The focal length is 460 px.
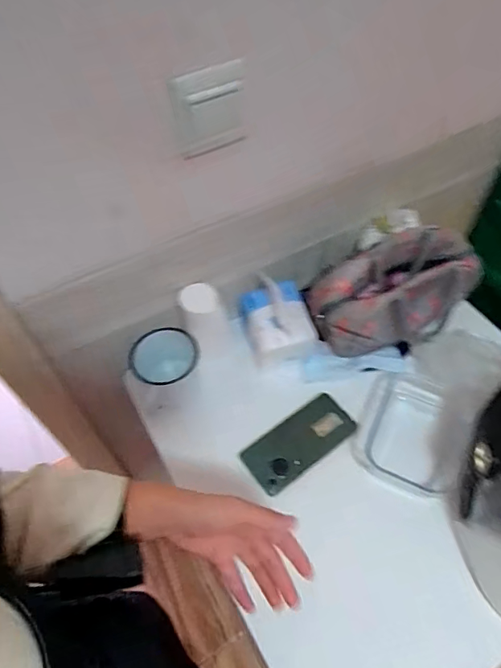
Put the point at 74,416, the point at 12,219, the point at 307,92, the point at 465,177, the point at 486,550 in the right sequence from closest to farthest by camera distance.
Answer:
the point at 12,219, the point at 307,92, the point at 486,550, the point at 74,416, the point at 465,177

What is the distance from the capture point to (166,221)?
23.65 inches

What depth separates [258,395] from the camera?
0.731 metres

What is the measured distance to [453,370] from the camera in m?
0.695

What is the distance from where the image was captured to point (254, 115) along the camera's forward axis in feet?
1.719

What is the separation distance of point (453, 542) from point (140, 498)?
0.416 meters

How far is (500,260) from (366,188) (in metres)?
0.394

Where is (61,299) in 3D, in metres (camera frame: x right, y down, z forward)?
(-0.234, -0.043, 0.574)

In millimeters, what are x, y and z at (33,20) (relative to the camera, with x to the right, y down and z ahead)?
(-187, -270, 404)

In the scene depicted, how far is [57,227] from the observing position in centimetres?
49.2

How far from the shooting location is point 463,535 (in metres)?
0.591

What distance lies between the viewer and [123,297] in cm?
63.0

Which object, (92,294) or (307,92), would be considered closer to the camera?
(307,92)

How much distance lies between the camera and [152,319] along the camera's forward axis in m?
0.688

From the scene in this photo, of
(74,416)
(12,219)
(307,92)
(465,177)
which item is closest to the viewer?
(12,219)

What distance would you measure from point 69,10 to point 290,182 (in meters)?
0.333

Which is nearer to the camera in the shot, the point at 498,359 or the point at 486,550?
the point at 486,550

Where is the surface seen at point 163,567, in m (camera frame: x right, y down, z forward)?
(-0.228, 0.610, 1.206)

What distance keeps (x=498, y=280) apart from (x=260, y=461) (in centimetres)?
67.3

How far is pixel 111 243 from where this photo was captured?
1.827 feet

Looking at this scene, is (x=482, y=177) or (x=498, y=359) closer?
(x=498, y=359)

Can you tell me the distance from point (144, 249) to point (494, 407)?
496 millimetres

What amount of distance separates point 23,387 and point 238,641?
34.12 inches
